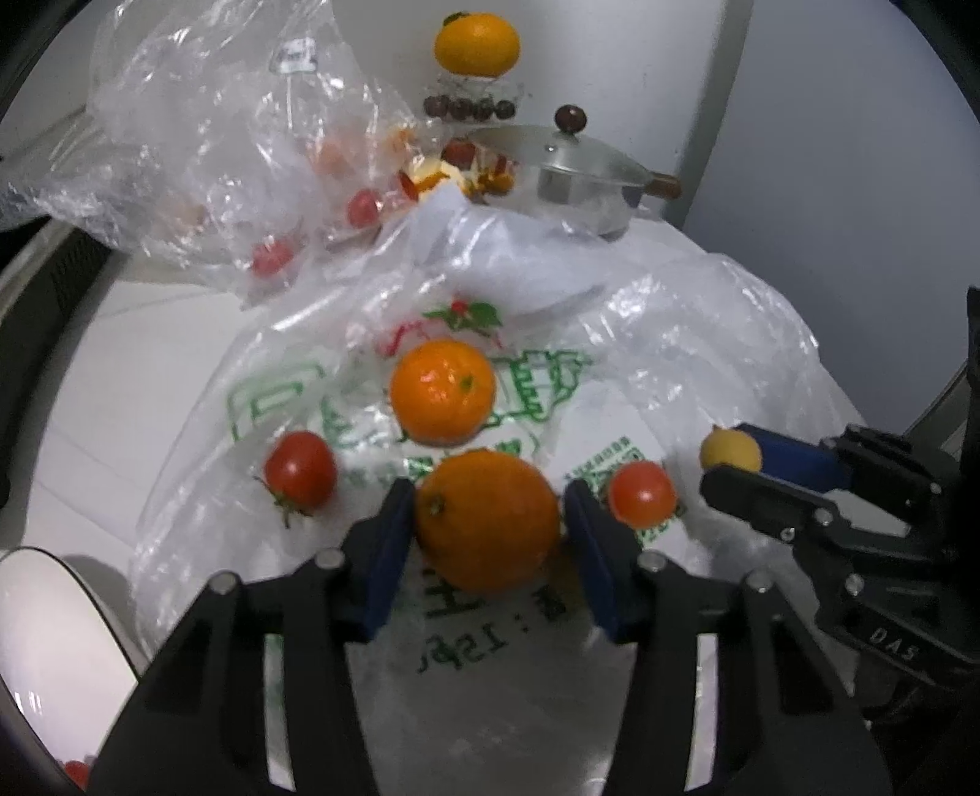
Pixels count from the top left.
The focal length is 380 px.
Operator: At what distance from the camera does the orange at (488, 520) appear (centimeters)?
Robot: Approximately 9.5 cm
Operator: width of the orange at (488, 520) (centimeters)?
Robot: Approximately 4.2 cm
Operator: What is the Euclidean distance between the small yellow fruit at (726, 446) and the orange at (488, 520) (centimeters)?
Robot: Approximately 9.1 cm
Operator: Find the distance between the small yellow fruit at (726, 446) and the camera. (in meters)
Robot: Approximately 0.117 m
